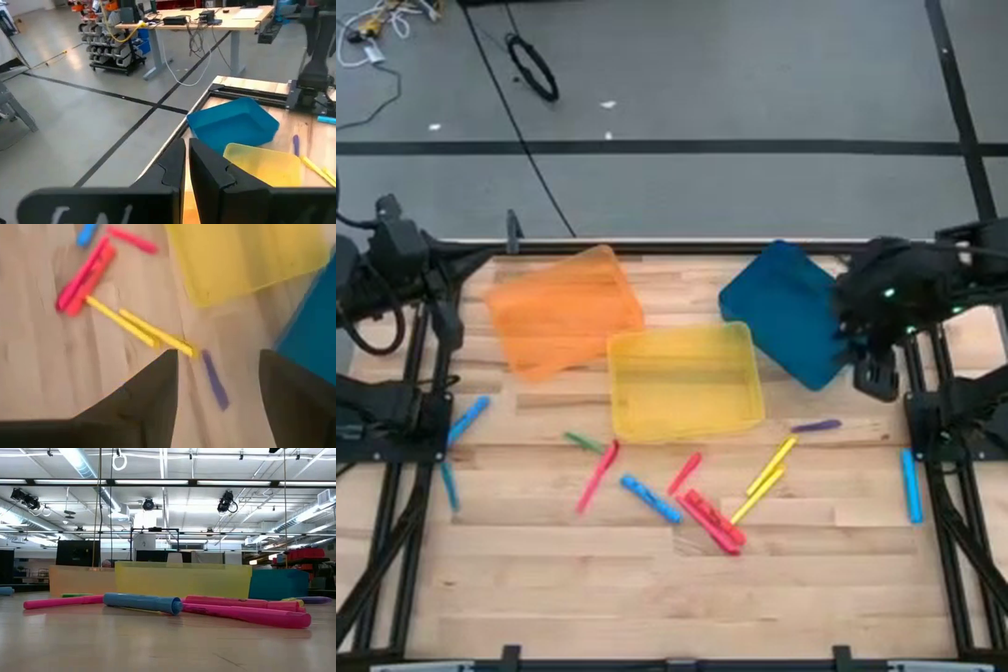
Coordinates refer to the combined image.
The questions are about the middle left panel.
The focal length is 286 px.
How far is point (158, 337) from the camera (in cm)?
42.4
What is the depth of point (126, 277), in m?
0.439
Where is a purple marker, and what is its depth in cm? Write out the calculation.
Location: (214, 379)
Edges: (202, 350), (226, 408)
Apparent size = sqrt((226 - 202)^2 + (408 - 350)^2) = 63 px
True size ≈ 9.0 cm
Distance = focal length * true size / apparent size = 286 * 9.0 / 63 = 40.9 cm
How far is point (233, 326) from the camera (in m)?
0.421
